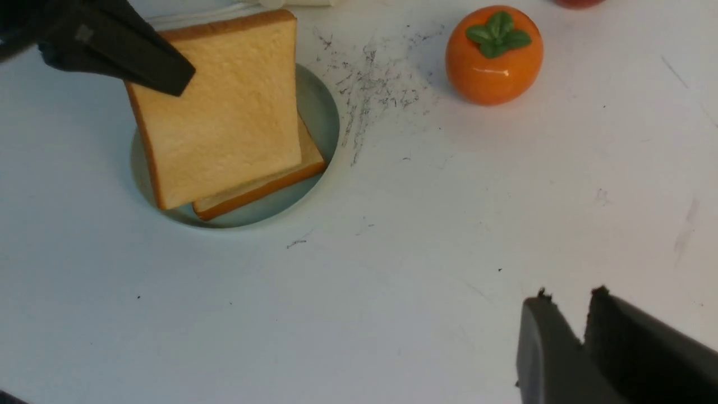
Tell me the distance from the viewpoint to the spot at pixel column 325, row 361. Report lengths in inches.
~14.8 in
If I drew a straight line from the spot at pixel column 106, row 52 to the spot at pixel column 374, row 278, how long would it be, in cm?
~23.8 cm
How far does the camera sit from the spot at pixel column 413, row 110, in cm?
~47.5 cm
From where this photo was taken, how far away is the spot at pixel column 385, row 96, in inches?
~19.1 in
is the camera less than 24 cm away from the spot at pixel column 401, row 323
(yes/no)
no
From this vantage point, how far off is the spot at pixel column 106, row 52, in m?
~0.263 m
